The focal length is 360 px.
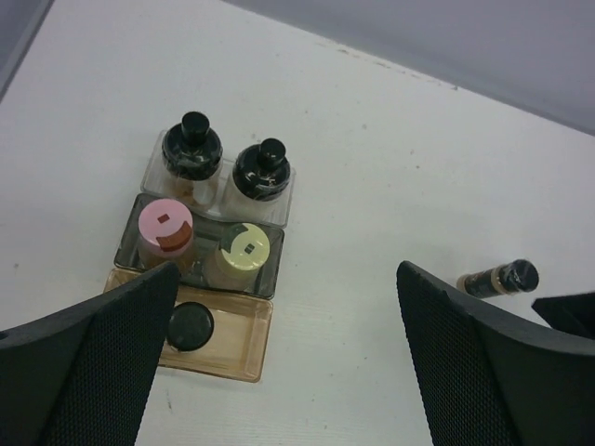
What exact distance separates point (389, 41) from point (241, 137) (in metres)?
0.35

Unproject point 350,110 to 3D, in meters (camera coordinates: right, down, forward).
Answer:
(0.075, -0.186, 0.582)

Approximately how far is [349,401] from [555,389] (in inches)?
16.16

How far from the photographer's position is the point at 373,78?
623mm

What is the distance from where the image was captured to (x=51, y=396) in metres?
0.07

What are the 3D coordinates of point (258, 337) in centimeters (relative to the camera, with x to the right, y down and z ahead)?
(-4.7, 11.8, 38.3)

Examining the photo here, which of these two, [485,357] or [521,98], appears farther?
[521,98]

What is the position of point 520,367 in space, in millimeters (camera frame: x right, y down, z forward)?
(42, 28, 70)

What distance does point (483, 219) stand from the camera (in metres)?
0.59

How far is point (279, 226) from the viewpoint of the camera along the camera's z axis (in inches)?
16.00

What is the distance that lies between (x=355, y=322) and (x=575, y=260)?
1.439 feet

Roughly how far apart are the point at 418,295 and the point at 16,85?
0.54 meters

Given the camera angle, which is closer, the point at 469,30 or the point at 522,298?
the point at 522,298

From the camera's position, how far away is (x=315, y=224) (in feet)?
1.62

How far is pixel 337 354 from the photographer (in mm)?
445

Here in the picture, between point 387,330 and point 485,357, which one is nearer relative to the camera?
point 485,357

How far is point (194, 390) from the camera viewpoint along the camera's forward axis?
38.5 centimetres

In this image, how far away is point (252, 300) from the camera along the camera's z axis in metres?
0.39

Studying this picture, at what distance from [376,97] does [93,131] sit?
429 millimetres

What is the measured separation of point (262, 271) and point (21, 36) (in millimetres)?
443

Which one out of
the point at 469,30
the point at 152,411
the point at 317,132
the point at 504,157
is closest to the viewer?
the point at 152,411

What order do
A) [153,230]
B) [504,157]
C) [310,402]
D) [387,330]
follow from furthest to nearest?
1. [504,157]
2. [387,330]
3. [310,402]
4. [153,230]

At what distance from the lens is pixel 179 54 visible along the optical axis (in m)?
0.52
